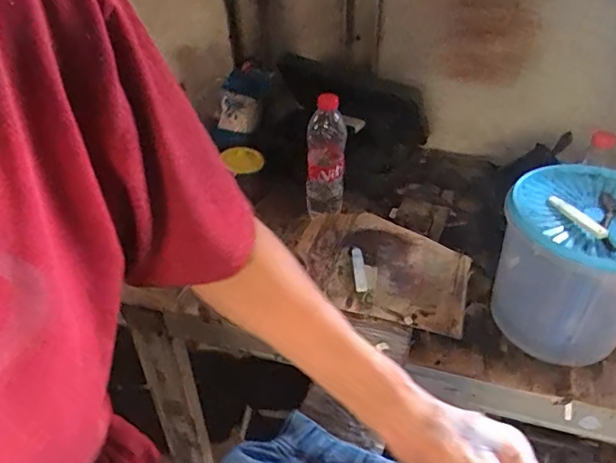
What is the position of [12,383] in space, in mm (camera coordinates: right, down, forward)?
(-161, 83, 290)

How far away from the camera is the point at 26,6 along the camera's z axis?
0.234m

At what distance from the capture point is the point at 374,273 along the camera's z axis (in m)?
0.703

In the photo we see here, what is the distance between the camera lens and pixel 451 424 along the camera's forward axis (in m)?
0.393

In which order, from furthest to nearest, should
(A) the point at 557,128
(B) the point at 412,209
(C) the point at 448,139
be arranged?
(C) the point at 448,139 > (A) the point at 557,128 > (B) the point at 412,209

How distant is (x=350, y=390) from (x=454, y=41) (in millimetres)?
802

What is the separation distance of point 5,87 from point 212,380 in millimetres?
1353

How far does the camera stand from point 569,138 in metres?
0.893

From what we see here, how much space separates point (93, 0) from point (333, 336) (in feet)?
0.955

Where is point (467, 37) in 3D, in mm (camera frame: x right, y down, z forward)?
(305, -371, 969)

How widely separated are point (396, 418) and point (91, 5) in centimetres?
34.6

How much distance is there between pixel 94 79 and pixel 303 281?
233 mm

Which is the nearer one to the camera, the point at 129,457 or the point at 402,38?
the point at 129,457

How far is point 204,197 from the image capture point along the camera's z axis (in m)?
0.362

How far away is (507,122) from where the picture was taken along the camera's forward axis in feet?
3.523

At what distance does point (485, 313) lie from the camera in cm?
70.9

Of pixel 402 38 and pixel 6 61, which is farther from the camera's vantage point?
pixel 402 38

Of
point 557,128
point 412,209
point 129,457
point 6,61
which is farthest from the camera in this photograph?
point 557,128

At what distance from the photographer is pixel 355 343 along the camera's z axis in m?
0.424

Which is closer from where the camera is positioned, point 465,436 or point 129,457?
point 465,436

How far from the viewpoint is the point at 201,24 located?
1055 mm

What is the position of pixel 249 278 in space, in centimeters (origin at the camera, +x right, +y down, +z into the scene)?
(-4.9, 4.0, 44.0)

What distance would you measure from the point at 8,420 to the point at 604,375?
0.651 meters
